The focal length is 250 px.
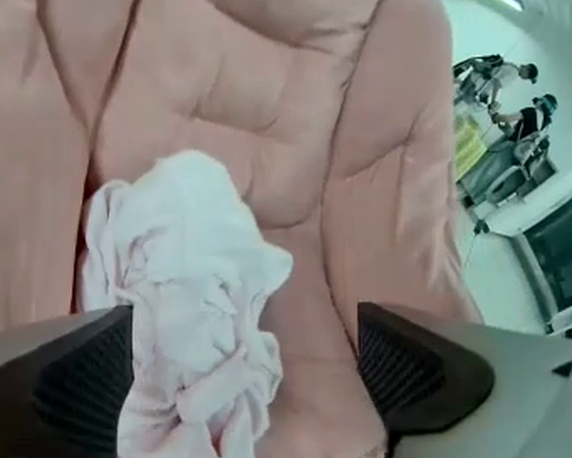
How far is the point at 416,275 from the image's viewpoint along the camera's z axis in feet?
1.091

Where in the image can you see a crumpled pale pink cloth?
(187, 321)

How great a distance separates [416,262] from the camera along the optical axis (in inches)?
13.22

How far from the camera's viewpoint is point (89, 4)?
0.128m

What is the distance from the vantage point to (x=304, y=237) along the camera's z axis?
0.434 meters

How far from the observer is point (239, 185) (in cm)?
35.5

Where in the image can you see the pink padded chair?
(235, 79)

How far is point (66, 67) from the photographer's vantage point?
0.147 meters

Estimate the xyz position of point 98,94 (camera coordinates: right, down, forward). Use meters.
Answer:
(-0.197, -0.137, 0.198)

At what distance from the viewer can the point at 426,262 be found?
0.333 metres

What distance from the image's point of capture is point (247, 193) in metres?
0.368
